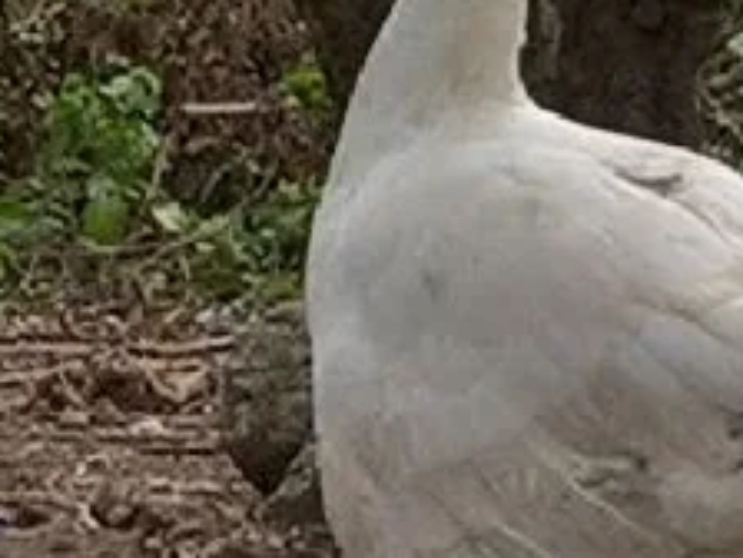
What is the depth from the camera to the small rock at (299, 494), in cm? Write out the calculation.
Edges: (303, 444), (316, 533)
Real size across the view: about 13.9 cm
Size in the image = sqrt((316 - 303)^2 + (533 - 444)^2) = 90 px
Focal length: about 4300 px
Distance = focal length * real size / size in the image = 4300 * 13.9 / 90 = 664.1 cm
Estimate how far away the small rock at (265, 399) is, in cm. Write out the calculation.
Edges: (267, 310), (267, 497)
Real size across the view: about 29.9 cm
Size in the image = 497 - 310 = 187 px
Distance = focal length * real size / size in the image = 4300 * 29.9 / 187 = 687.5 cm
